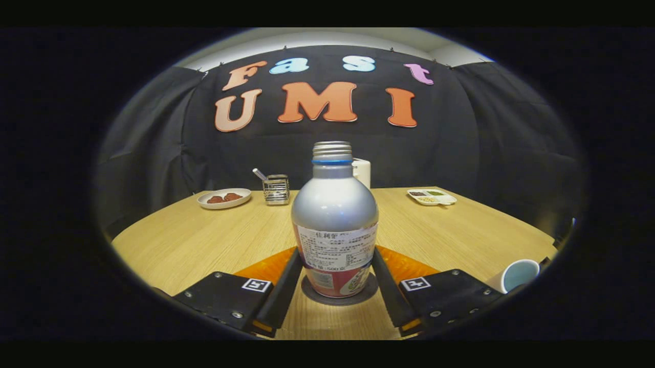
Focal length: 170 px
Of the silver bottle at [335, 214] and the wooden table at [204, 240], which sits deeper in the scene? -> wooden table
Of pixel [325, 179] and the utensil at [276, 189], which sits deeper in the scene? -> utensil at [276, 189]
Of pixel [232, 145] and pixel [432, 243], which sits deeper in the scene? -> pixel [232, 145]
Of pixel [373, 304] and pixel [370, 93], which sits deeper in the scene? -> pixel [370, 93]
Of pixel [312, 87] and pixel [329, 222], which sits deeper in the scene? -> pixel [312, 87]
